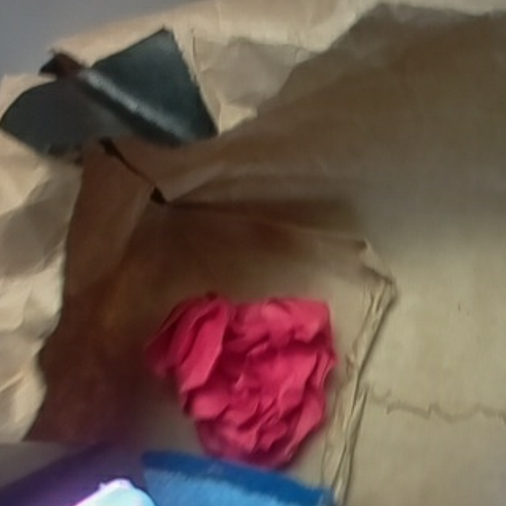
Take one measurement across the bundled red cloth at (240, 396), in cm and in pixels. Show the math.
Physical size ≈ 4.9 cm
Endpoints: (238, 461), (244, 303)
Size in pixels = √((244 − 238)² + (461 − 303)²) = 158 px
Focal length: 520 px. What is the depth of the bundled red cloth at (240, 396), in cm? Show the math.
Depth = focal length × physical size / size in pixels = 520 × 4.9 / 158 = 16.1 cm
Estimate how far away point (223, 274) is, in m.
0.201
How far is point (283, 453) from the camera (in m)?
0.167
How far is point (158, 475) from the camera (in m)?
0.160
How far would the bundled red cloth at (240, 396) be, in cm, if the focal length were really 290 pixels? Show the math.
Depth = focal length × physical size / size in pixels = 290 × 4.9 / 158 = 9.0 cm
